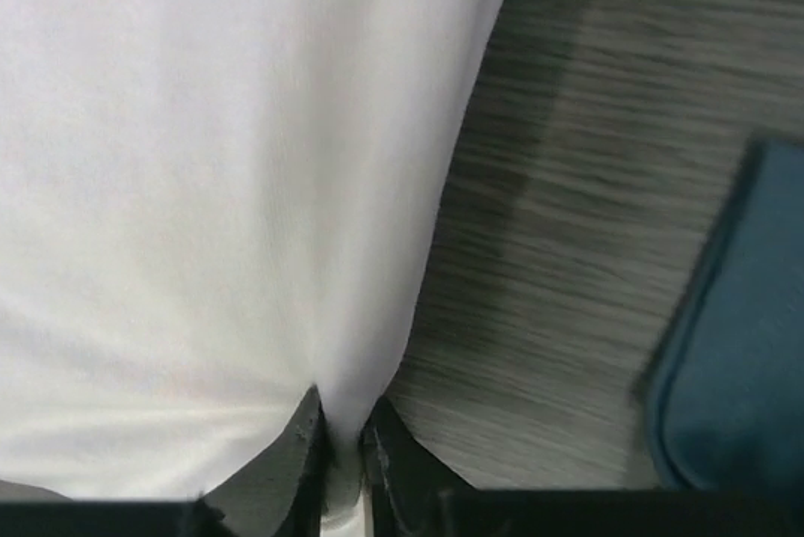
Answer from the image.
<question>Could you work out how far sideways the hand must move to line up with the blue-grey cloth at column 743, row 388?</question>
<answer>right by 85 mm</answer>
